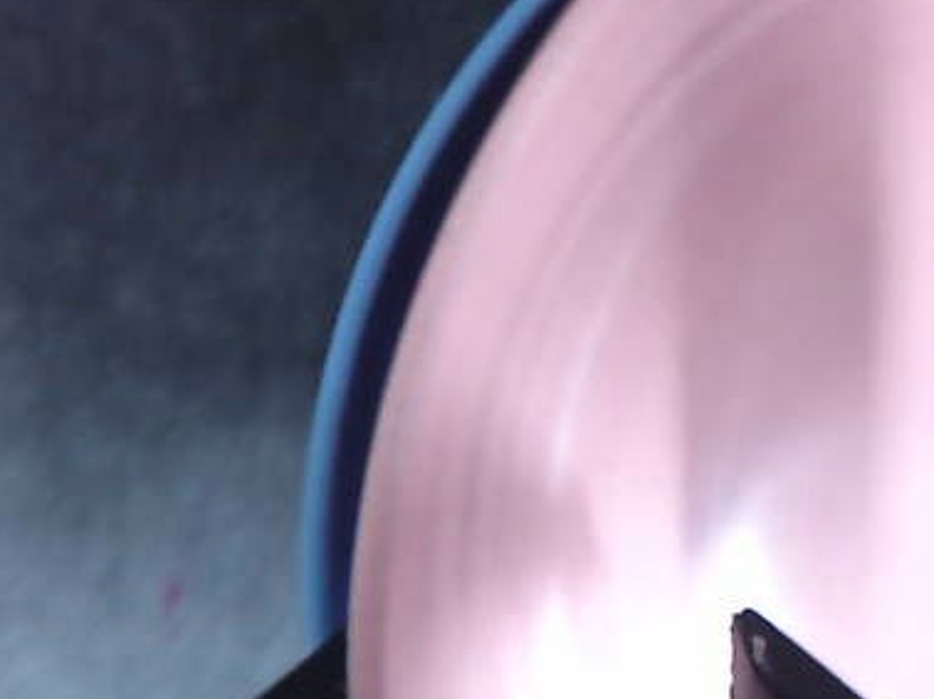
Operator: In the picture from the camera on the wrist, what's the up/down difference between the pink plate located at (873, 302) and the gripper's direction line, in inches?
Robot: up 1.2
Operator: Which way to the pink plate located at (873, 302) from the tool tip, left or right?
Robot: right
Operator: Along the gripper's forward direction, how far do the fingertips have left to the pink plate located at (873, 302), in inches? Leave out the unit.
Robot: 1.4
